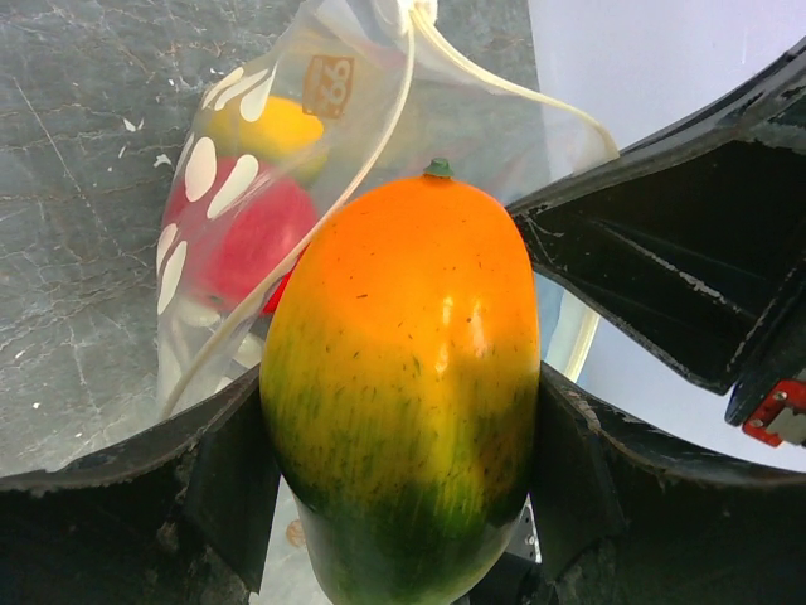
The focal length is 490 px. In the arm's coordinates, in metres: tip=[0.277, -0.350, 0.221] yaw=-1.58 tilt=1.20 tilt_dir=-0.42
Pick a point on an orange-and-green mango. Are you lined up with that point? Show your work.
Orange-and-green mango: pixel (403, 378)
Spot straight below the gripper: (159, 370)
Error right in the picture ≈ -0.044 m (as if seen from straight overhead; perspective puts the point's pixel right of the landing spot)
Error up in the picture ≈ -0.004 m
Picture right, in the arm's axes = (cos(yaw), sin(yaw)) = (cos(-1.58), sin(-1.58)) = (-0.009, -1.000)
Picture up, in the arm's axes = (-sin(yaw), cos(yaw)) = (1.000, -0.009)
Move = error right * picture right + error up * picture up = -0.044 * (-0.009, -1.000) + (-0.004) * (1.000, -0.009) = (-0.004, 0.044) m
Target = tip + move = (0.277, -0.350) + (-0.004, 0.044) = (0.273, -0.306) m
Length of the move = sqrt((-0.004)^2 + 0.044^2) = 0.044 m
Lined up (within 0.02 m)? 0.044 >= 0.02, so no
